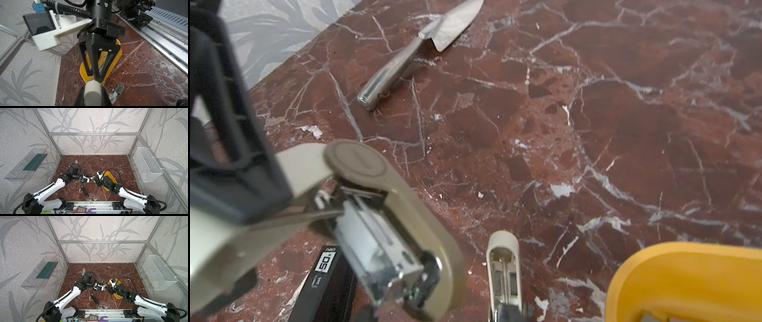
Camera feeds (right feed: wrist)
Q1. Where's the cream stapler located at x=399, y=194 relative to you, gripper frame, all three ways?
A1. Left 1.1 cm, then up 1.7 cm, then forward 3.4 cm.

Q2. can u tell if the yellow tray located at x=629, y=272 is left or right of gripper
Options: right | left
A2. right

Q3. After a 3 cm push forward along its pointing axis, is the end effector still shy of the yellow tray located at x=629, y=272?
Options: No | Yes
A3. Yes

